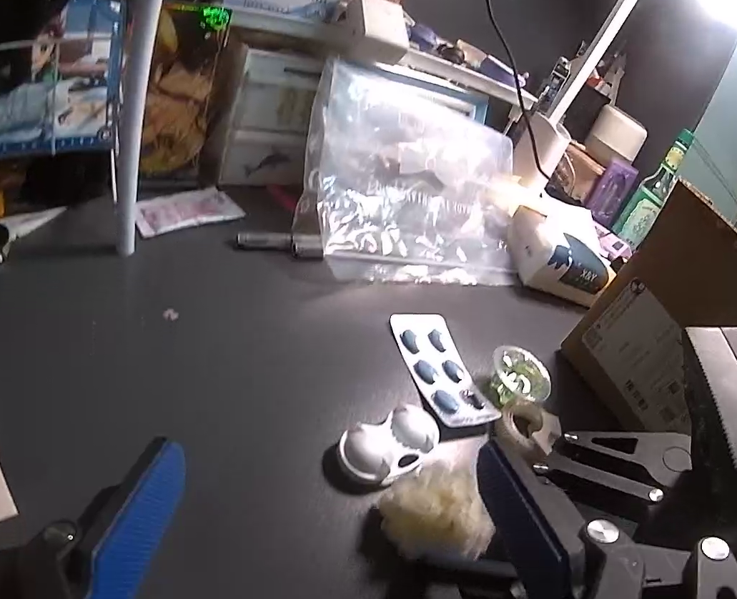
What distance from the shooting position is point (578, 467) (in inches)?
7.22

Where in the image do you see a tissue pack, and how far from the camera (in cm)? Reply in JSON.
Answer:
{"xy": [562, 255], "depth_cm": 39.0}

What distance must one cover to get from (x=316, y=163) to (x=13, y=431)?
0.856 feet

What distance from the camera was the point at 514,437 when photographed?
0.25 metres

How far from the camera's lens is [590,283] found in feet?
1.35

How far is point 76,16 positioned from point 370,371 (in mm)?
299

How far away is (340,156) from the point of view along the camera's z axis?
1.034 feet

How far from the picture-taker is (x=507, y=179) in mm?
428

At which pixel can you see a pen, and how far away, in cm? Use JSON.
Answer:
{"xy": [273, 242], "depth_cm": 31.6}

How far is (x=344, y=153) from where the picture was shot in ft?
1.04

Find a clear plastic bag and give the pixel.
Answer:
(405,198)

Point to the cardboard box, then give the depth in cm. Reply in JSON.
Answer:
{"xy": [691, 305], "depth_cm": 25.2}

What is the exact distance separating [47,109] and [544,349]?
0.40 metres

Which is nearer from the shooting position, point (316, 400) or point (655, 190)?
point (316, 400)

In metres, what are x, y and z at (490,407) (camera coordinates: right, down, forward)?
(0.079, 0.068, 0.268)

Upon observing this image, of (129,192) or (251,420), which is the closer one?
(251,420)

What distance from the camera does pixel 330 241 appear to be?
1.003 feet

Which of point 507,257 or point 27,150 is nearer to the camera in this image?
point 27,150

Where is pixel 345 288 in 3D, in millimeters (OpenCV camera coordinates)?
(-16, -8, 313)

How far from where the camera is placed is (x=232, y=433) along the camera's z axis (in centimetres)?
19.7

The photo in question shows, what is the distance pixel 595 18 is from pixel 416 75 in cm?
50.5
